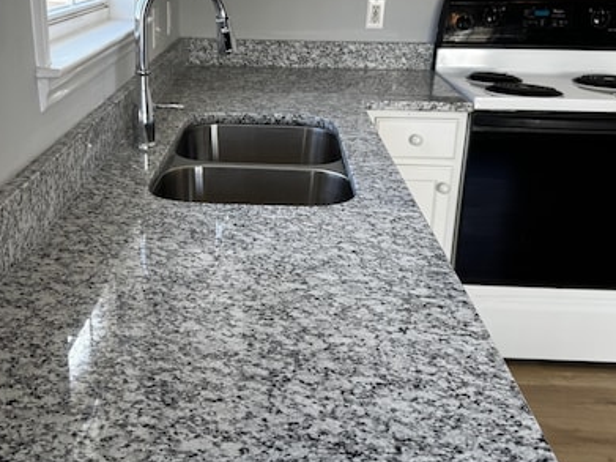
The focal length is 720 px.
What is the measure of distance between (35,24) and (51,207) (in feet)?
0.95

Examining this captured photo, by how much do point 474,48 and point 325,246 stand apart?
1931 mm

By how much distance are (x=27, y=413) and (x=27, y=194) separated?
16.4 inches

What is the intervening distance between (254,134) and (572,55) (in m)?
1.44

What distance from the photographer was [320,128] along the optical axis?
6.58 feet

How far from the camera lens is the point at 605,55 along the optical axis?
110 inches

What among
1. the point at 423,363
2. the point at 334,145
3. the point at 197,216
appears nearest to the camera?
the point at 423,363

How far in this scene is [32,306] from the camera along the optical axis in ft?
2.84

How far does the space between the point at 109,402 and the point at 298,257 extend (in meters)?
0.42

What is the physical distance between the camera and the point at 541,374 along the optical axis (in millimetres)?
2582

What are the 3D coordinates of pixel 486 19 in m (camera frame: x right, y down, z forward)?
(0.67, -0.80, 2.75)

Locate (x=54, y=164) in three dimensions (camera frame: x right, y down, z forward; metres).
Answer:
(-0.41, -0.11, 1.13)

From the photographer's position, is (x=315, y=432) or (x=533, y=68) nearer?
(x=315, y=432)

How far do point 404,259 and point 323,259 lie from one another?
0.38ft

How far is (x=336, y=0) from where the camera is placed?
9.24ft

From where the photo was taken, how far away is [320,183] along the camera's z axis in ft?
5.30

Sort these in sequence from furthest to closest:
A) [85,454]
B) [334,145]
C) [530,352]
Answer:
[530,352] → [334,145] → [85,454]

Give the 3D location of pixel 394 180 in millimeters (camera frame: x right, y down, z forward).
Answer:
(169, -101, 1438)

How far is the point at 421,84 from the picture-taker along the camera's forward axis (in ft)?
8.48

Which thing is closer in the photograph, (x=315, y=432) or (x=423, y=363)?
(x=315, y=432)

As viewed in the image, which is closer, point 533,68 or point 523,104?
point 523,104

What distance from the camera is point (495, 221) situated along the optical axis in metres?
2.42

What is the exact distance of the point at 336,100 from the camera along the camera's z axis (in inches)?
89.3
